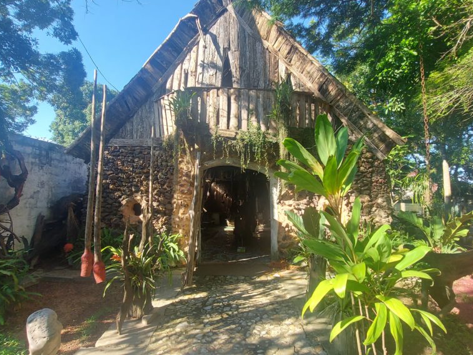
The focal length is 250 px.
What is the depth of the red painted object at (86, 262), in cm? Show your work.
Endpoints: (88, 248), (86, 277)
True span ≈ 29.4 cm
Apparent span = √((88 − 86)² + (277 − 248)²) = 29 px
Depth = focal length × true span ÷ apparent span = 250 × 29.4 ÷ 29 = 253.4 cm
